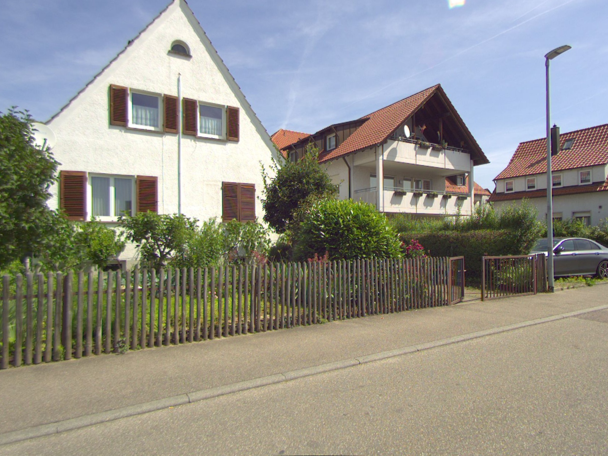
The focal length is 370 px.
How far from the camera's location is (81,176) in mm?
11475

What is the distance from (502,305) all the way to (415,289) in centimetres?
190

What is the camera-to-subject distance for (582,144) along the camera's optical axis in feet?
88.1

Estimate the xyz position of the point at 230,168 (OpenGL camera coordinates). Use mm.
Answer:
(-2661, 2100, -13833)

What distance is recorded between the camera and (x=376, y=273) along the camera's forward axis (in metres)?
7.06

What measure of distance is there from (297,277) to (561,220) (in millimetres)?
23861

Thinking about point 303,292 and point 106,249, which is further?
point 106,249

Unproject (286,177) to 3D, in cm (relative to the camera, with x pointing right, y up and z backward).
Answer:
(-54, 152, -1167)

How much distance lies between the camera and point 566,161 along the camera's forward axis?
2576 centimetres

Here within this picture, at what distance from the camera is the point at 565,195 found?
25.4m

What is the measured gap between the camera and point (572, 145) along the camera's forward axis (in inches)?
1087

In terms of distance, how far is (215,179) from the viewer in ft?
44.4

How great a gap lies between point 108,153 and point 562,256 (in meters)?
15.1

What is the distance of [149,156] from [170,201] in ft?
5.02

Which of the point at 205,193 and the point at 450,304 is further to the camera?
the point at 205,193

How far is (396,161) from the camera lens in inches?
844

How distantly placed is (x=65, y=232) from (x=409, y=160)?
16629 millimetres

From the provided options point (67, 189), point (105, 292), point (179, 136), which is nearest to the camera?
point (105, 292)

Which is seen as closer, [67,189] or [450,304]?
[450,304]

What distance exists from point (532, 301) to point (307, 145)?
733 centimetres

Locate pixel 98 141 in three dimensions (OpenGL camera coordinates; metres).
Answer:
(-6.25, 2.54, -11.76)

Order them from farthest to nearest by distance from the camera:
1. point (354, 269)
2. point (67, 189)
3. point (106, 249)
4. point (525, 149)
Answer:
point (525, 149) > point (67, 189) > point (106, 249) > point (354, 269)

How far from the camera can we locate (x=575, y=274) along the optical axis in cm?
1197
